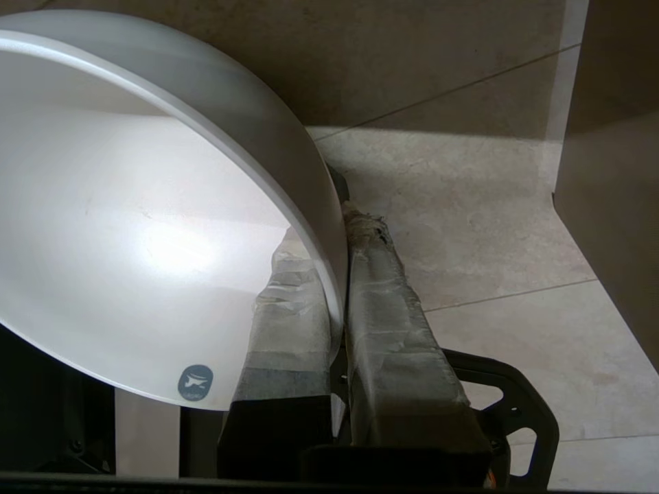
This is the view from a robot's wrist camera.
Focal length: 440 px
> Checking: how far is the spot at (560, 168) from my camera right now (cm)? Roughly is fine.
~57 centimetres
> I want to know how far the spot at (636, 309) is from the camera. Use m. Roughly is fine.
~0.37 metres
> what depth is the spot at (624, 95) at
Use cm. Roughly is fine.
~41 centimetres
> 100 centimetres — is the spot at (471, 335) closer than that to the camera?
Yes
